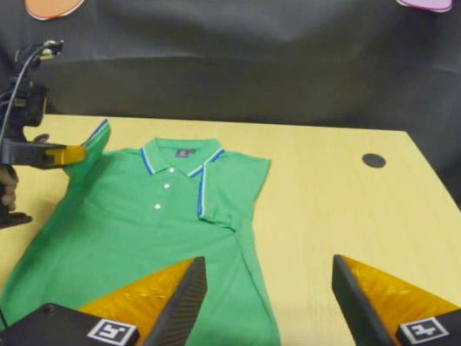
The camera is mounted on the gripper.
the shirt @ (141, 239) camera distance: 15.8 in
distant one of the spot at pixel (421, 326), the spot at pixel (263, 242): the spot at pixel (263, 242)
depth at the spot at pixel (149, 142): 24.9 in
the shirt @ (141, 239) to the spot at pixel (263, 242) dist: 7.1 in
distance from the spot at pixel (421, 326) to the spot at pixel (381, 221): 15.6 in
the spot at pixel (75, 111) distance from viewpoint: 29.2 in
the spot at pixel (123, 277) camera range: 13.5 in
